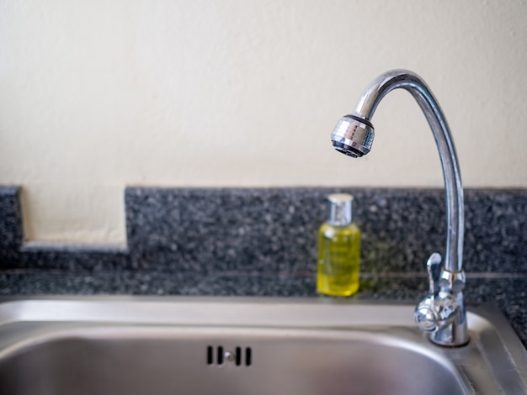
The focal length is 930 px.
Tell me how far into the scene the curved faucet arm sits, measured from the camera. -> 40.3 inches
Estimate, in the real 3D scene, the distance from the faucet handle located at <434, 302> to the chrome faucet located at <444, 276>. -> 1.3 inches
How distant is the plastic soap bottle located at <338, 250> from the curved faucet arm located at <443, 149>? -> 8.6 inches
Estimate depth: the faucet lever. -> 42.0 inches
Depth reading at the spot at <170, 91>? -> 47.2 inches
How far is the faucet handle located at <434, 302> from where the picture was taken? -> 41.7 inches
